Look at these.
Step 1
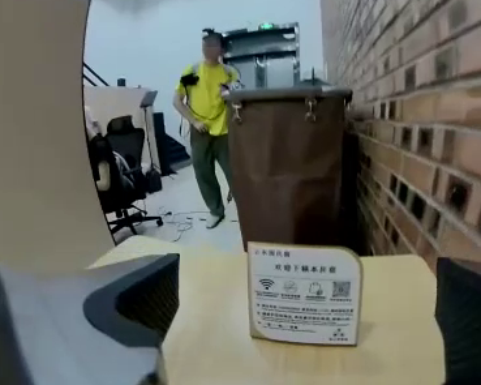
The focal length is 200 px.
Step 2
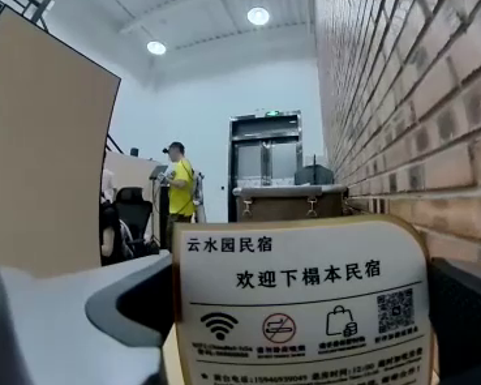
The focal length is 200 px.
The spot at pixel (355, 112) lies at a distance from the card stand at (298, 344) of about 85.3 centimeters.
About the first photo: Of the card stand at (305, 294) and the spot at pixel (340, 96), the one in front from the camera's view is the card stand at (305, 294).
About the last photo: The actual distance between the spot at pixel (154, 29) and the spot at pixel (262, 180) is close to 495.0 centimeters.
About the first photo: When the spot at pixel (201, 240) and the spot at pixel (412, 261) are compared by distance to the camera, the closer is the spot at pixel (412, 261).
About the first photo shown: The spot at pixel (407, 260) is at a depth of 24.6 centimeters.
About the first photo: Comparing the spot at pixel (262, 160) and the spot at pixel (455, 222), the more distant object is the spot at pixel (262, 160).
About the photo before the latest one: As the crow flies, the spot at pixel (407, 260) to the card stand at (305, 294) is 20.7 centimeters.
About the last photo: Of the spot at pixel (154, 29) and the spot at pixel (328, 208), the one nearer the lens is the spot at pixel (328, 208).
